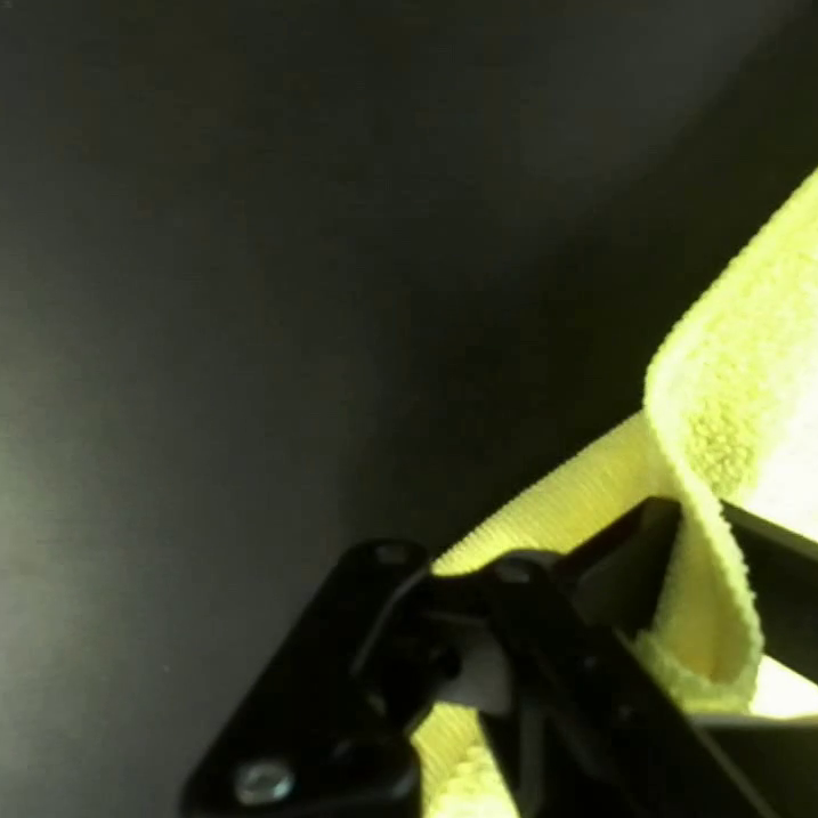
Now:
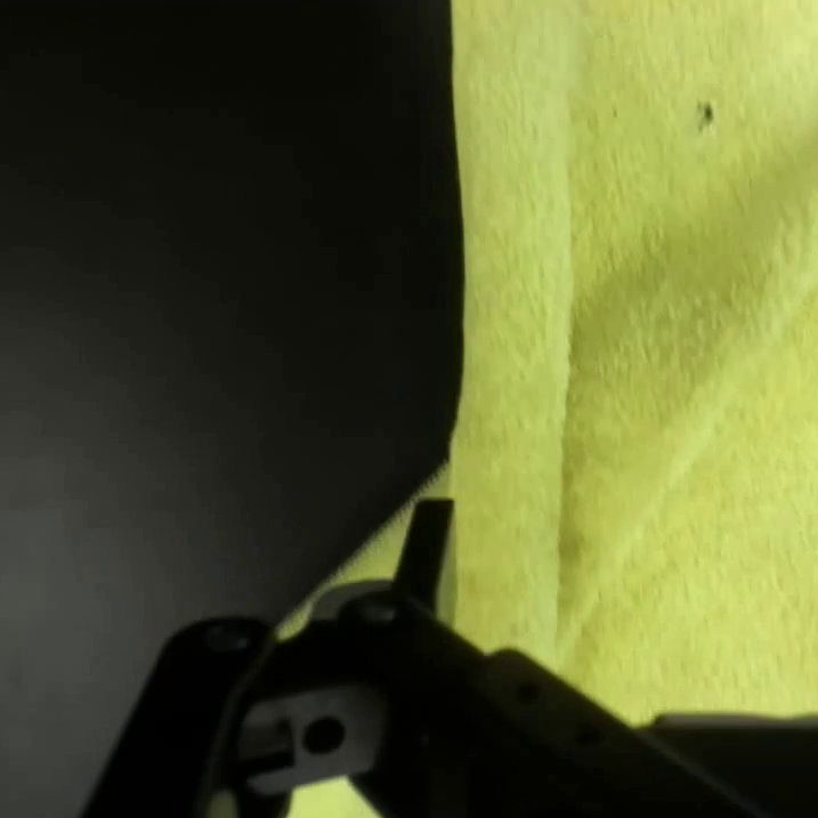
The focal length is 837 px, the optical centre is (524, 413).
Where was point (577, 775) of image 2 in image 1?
on the gripper
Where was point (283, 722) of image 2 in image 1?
on the gripper
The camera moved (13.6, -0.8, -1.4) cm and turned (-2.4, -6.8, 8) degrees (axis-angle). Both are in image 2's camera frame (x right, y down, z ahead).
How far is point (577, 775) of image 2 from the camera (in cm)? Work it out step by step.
Match in image 1: it moves with the camera, so can't triangulate
Estimated depth ≈ 7.9 cm
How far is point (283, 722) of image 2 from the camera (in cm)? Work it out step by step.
Match in image 1: it moves with the camera, so can't triangulate
Estimated depth ≈ 11.0 cm
